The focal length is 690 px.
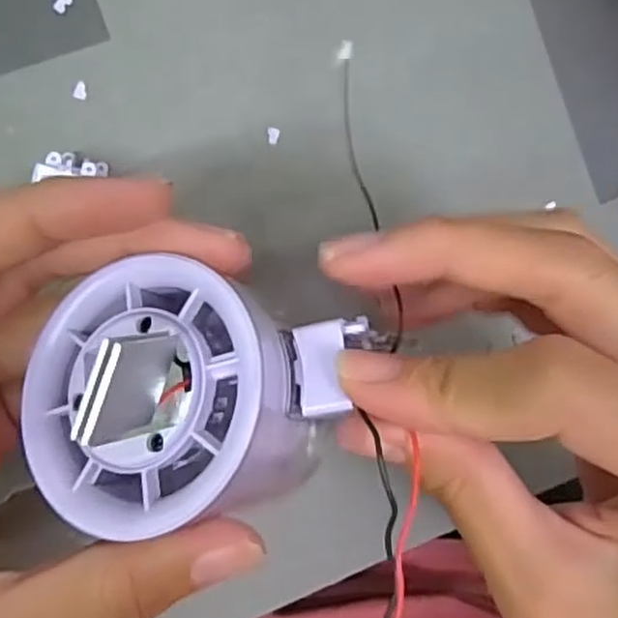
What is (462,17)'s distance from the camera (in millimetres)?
228

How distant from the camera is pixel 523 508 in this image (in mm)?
159

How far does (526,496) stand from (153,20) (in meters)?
0.179

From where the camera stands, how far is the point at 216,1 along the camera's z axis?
0.220 m

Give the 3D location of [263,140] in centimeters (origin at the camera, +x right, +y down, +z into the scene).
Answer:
(-1.5, -5.8, 23.0)

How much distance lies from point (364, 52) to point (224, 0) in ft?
0.163

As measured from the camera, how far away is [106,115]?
0.225 m

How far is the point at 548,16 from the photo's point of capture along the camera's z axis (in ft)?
0.754

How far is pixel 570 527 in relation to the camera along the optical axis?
15.9 centimetres

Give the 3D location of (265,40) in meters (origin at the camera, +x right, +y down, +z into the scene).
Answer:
(-0.015, -0.091, 0.224)

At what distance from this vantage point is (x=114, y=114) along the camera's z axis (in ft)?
0.737

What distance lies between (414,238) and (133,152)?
12.0 centimetres

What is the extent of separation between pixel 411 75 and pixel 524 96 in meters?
0.042

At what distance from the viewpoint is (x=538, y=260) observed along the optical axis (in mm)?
140

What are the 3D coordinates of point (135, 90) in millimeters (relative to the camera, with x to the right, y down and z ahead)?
(-57, -73, 223)

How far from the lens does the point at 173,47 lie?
0.221 m
